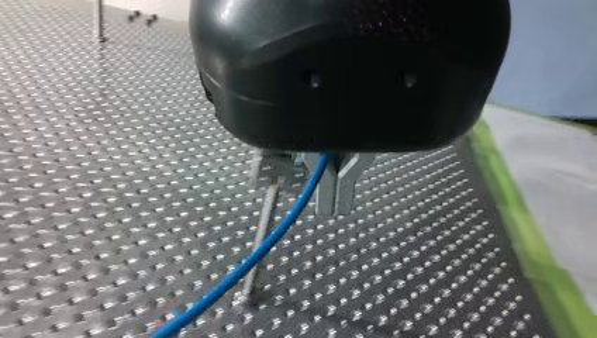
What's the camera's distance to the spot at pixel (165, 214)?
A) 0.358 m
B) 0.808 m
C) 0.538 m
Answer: A)
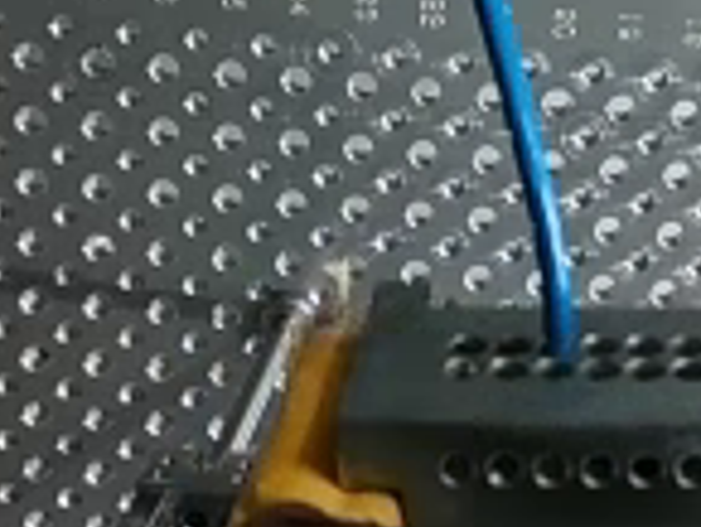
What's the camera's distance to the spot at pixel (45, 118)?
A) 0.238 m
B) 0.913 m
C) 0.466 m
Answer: C)
